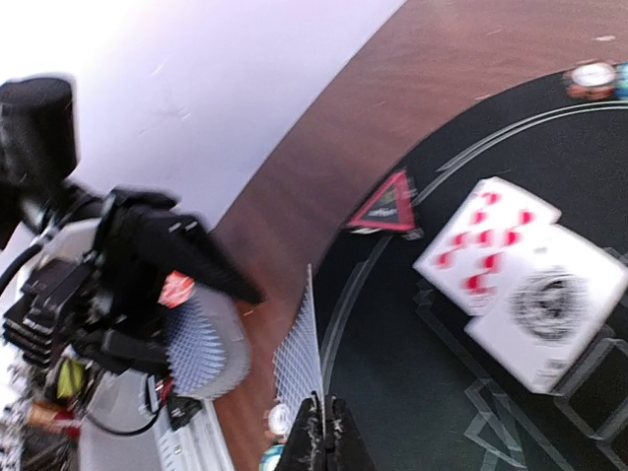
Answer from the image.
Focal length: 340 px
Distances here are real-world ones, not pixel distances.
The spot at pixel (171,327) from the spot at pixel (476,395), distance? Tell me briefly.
Looks like 18.5 centimeters.
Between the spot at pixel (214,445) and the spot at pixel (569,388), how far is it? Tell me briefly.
Close to 31.3 centimeters.
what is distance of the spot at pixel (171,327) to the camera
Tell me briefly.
I'd say 18.4 centimeters.
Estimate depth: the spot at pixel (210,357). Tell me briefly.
Roughly 15.1 centimeters.
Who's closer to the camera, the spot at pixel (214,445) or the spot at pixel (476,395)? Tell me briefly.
The spot at pixel (476,395) is closest.
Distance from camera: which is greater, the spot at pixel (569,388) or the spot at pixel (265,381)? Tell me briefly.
The spot at pixel (265,381), I'd say.
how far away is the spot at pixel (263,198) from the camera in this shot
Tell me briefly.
43.7 centimeters or so.
